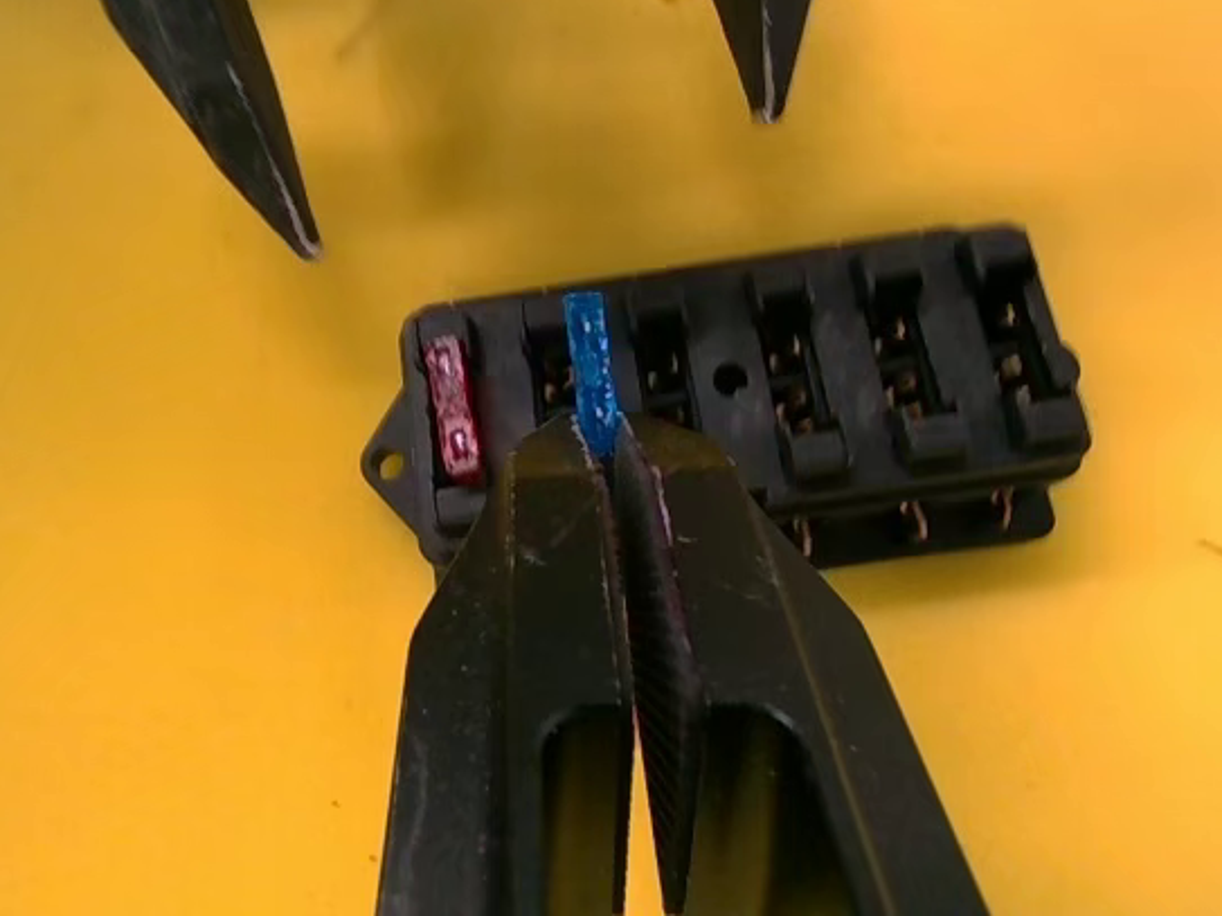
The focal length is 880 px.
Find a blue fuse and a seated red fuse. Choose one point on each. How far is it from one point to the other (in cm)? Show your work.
Blue fuse: pixel (588, 365), depth ≈ 10.5 cm
Seated red fuse: pixel (451, 406), depth ≈ 11.6 cm
Offset in the image plane ≈ 1.8 cm
Depth offset = 11.6 − 10.5 = 1.1 cm
Straight-line distance = √(offset in the image plane² + depth offset²) = √(1.8² + 1.1²) = 2.1 cm
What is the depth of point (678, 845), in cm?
6.4
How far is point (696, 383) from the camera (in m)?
0.121
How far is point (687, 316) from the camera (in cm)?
12.3
